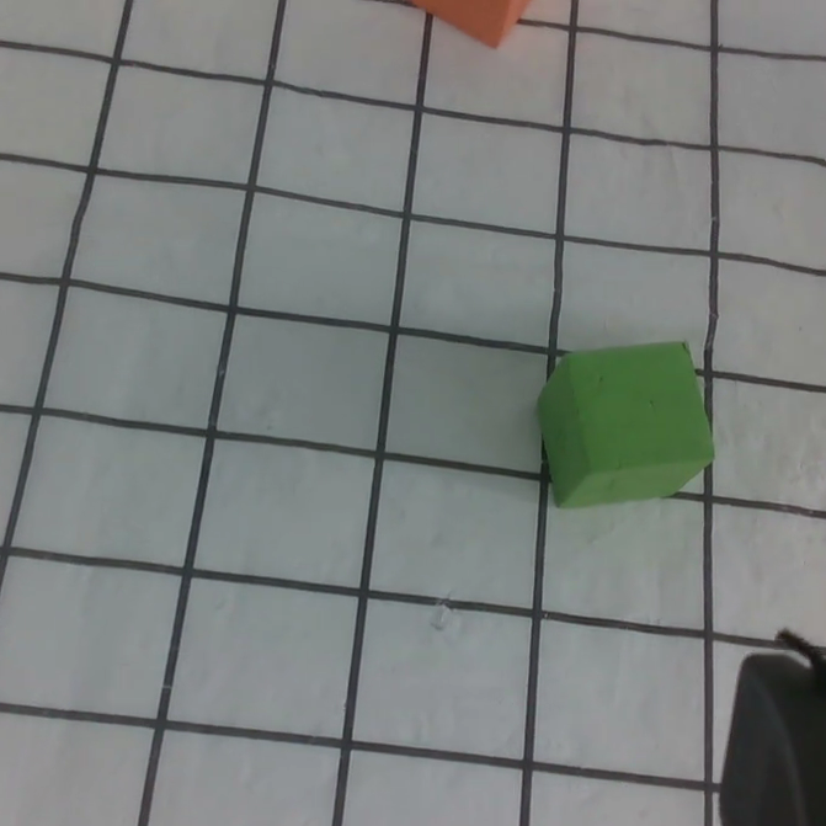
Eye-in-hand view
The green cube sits 0.287 m from the camera.
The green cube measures 0.045 m across.
